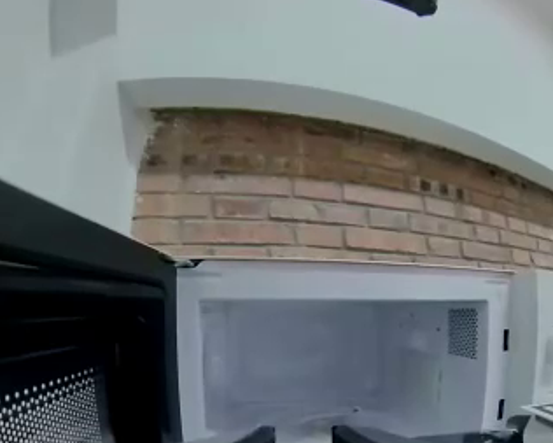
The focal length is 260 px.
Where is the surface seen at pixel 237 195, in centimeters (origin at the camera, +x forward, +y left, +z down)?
(61.0, 8.8, -6.0)

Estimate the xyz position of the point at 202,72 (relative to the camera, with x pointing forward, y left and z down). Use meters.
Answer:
(0.523, 0.148, -0.302)

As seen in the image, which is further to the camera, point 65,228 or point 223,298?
point 223,298

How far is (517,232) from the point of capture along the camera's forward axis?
27.69 inches

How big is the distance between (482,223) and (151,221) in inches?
35.55

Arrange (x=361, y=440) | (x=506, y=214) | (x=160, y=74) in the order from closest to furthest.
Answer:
(x=361, y=440), (x=160, y=74), (x=506, y=214)

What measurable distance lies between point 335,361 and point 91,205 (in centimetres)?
51.0

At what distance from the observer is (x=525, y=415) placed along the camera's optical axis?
11.2 centimetres

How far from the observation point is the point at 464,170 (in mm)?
735

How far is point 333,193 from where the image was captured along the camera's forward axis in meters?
0.64

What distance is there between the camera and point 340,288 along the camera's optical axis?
197 millimetres

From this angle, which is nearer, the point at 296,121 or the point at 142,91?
the point at 142,91

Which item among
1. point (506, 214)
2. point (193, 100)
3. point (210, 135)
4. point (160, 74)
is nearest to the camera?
point (160, 74)

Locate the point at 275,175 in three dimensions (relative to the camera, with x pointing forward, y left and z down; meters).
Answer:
(0.636, 0.002, -0.107)

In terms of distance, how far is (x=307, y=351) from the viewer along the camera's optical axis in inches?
16.54

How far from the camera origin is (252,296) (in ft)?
0.62

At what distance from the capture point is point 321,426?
294mm

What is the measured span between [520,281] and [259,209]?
50.0 cm

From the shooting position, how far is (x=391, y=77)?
59.1 centimetres

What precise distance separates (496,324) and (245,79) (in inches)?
22.88

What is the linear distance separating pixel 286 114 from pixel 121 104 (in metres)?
0.37

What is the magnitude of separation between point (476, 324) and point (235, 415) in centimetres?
35.5

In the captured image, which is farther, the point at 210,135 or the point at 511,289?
the point at 210,135
